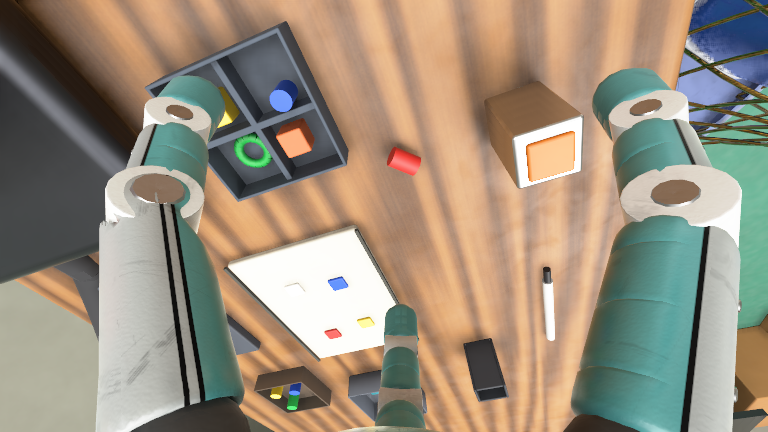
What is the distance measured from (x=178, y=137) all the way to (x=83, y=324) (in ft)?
6.30

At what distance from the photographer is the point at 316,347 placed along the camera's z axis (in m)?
0.54

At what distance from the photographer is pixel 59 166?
0.27 m

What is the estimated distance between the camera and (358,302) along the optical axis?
464 millimetres

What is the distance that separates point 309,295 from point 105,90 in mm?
311

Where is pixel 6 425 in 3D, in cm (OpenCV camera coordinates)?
(-132.2, 73.4, 112.6)

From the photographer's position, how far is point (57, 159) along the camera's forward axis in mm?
266

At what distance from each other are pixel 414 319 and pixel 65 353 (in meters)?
1.85

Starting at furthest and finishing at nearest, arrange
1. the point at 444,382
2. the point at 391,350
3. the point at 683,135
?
the point at 444,382
the point at 391,350
the point at 683,135

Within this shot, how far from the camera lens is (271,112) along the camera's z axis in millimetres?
287

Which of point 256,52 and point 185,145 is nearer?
point 185,145

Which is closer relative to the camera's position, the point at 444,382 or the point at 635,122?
the point at 635,122

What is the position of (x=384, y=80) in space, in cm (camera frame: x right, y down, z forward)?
(0.0, -11.8, 28.1)

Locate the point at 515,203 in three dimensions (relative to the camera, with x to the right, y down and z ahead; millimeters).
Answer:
(152, -14, 371)

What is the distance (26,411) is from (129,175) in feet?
6.01

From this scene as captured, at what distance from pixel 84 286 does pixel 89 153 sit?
25.4cm

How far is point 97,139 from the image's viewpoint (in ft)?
0.86

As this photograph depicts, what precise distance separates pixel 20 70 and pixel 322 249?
285mm

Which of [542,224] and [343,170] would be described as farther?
[542,224]

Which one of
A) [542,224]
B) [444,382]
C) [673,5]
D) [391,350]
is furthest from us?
[444,382]

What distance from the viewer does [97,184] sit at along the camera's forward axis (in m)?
0.28

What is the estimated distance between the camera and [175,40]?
257mm

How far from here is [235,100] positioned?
0.26 m
